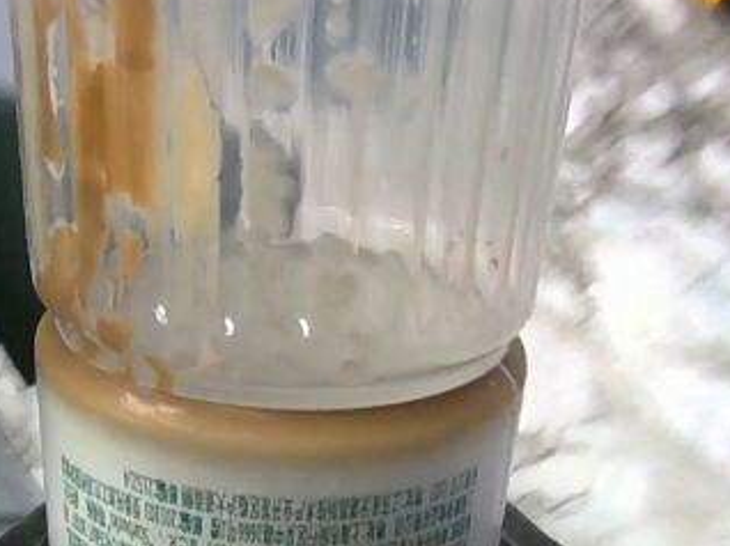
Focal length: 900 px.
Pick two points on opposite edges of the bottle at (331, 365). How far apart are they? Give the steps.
Actual size ≈ 4.5 cm
Edges: (37, 365), (522, 365)
Apparent size = 522 - 37 = 485 px
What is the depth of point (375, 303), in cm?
7.0
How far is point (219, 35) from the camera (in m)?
0.061
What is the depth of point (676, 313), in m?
0.385
